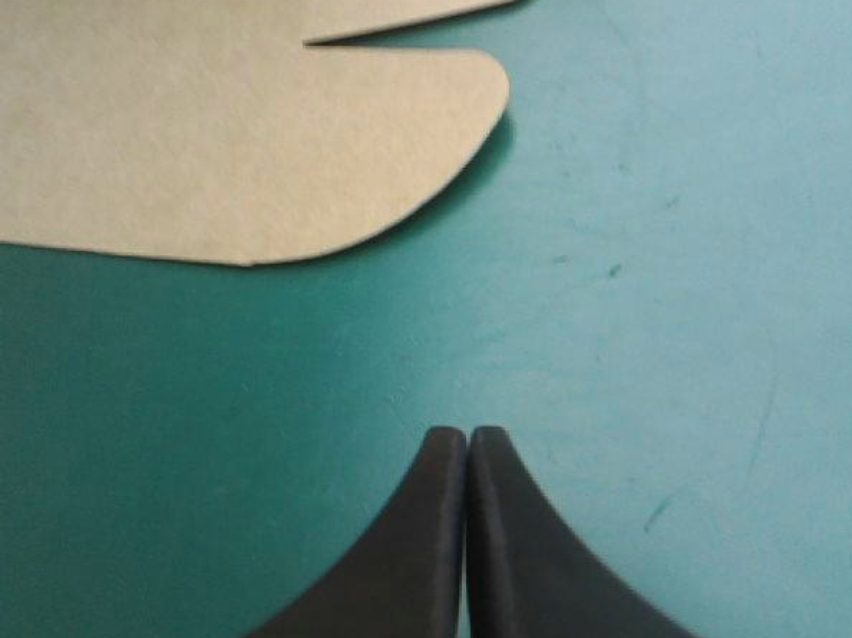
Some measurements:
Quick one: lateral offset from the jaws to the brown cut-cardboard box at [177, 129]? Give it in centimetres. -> 11.9 centimetres left
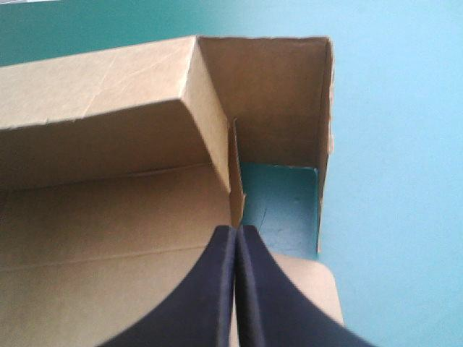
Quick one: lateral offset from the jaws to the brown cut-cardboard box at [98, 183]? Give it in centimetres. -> 15.7 centimetres left
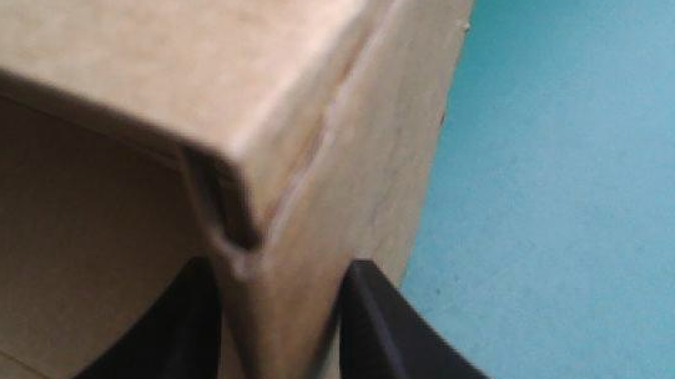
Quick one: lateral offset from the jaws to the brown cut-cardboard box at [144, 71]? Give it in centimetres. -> 1.5 centimetres left
